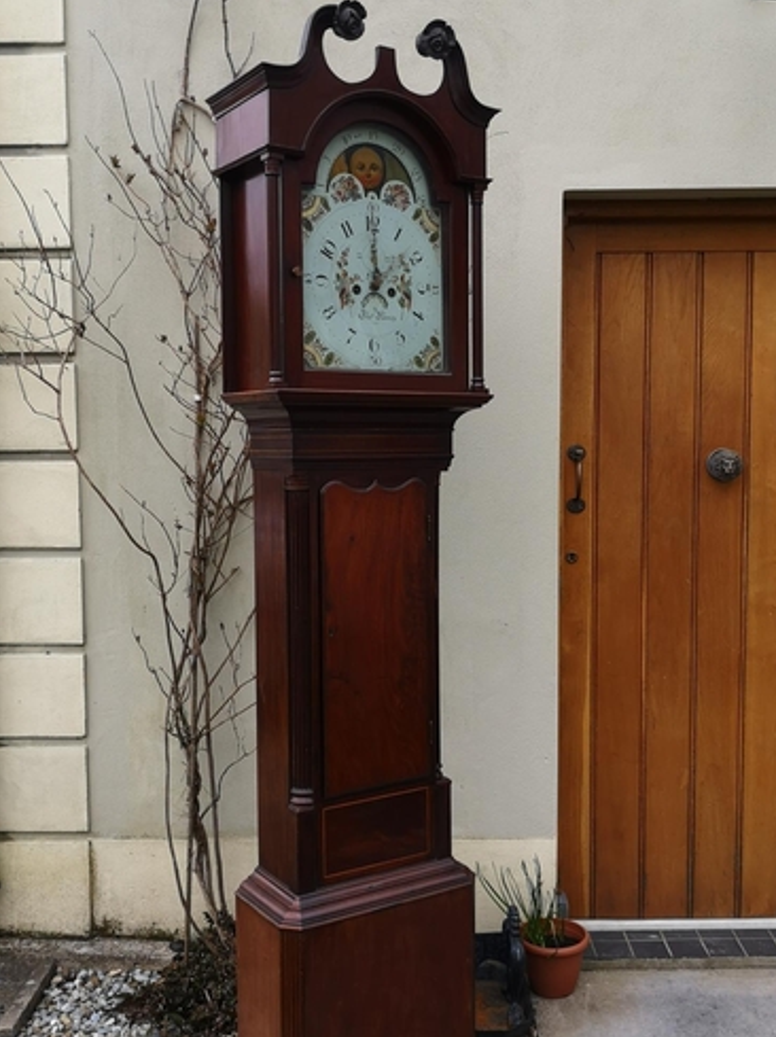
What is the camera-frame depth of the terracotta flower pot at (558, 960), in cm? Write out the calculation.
Opposite edges: (555, 919), (555, 999)
Actual size parallel to the image plane ≈ 22.4 cm
Size in the image = 999 − 919 = 80 px
Focal length ≈ 1120 px
Depth = focal length × actual size ÷ size in the image = 1120 × 22.4 ÷ 80 = 313.6 cm
